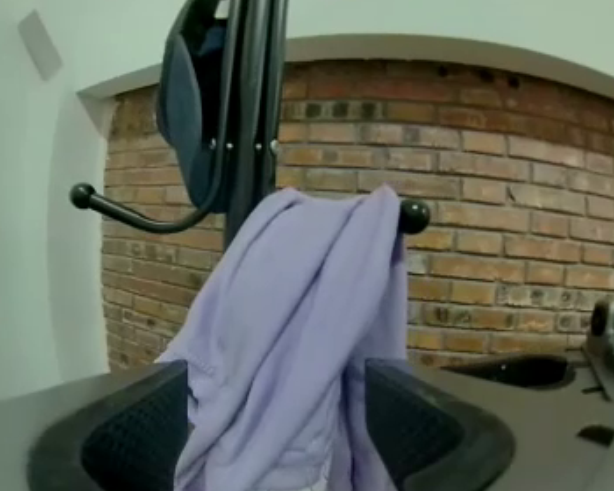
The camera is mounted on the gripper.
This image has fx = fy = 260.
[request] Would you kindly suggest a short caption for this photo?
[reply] Lavender garment hanging on a black rack
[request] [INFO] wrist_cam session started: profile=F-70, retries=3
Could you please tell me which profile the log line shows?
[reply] The log line shows the profile F-70.
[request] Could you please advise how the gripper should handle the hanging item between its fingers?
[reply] Pinch the soft fabric gently and lift it up off the peg before pulling it away, so it doesn't snag.
[request] Give an estimate of the distance between the coat rack at 258,2 and the low ball-tipped peg at 413,216. I need it in cm. Format: JSON
[reply] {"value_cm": 22.6}
[request] I want the depth gap: how far behind the low ball-tipped peg at 413,216 is the coat rack at 258,2 (cm)? Format: JSON
[reply] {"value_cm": 3.3}
[request] need distance the point at 193,99 to pixel 74,242
I need it in cm. Format: JSON
[reply] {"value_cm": 83.6}
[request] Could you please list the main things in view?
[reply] Purple garment, black coat rack, dark blue item, brick wall, gripper fingers
[request] Identify the one closer to the camera: the point at 193,99 or pixel 74,242. Format: JSON
[reply] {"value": "point at 193,99"}
